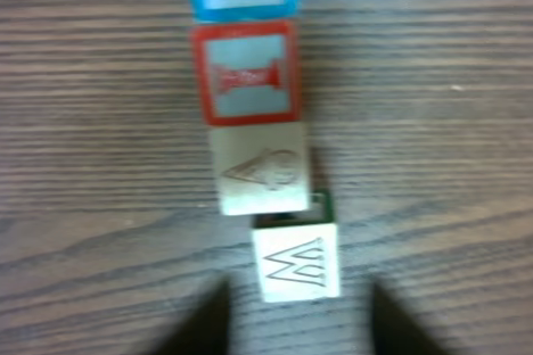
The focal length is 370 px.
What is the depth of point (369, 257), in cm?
16.3
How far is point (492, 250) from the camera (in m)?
0.162
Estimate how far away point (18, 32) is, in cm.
13.3
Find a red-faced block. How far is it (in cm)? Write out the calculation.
Location: (245, 50)
Edge pixels: (243, 24), (250, 125)
Apparent size = √((250 − 243)² + (125 − 24)²) = 101 px
Physical size ≈ 2.9 cm
Distance = focal length × physical size ÷ apparent size = 370 × 2.9 ÷ 101 = 10.6 cm
